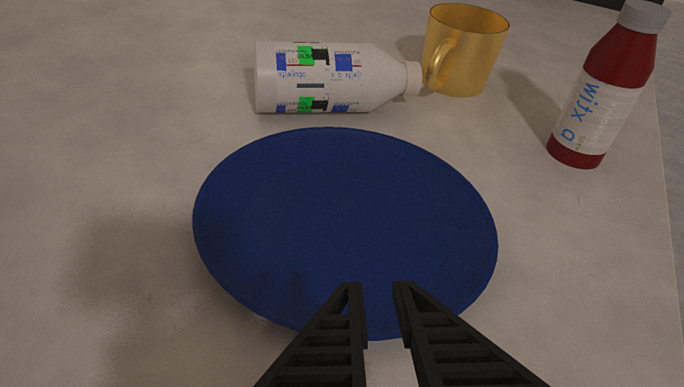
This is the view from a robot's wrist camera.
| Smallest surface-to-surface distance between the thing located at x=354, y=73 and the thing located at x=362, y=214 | 2.6 cm |
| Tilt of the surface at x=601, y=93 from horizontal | 90° |
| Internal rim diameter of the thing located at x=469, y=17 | 7.2 cm |
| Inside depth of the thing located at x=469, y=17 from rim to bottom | 6.0 cm |
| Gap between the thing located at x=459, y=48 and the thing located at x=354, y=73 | 0.7 cm |
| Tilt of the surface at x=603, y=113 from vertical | 0° |
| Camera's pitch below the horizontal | 40° |
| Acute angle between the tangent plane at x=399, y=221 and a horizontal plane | 0° |
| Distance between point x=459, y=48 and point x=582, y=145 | 13.6 cm |
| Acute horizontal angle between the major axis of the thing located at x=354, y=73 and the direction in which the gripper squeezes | 10° |
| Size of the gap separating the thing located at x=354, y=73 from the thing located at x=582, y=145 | 11.7 cm |
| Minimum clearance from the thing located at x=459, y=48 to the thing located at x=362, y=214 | 7.8 cm |
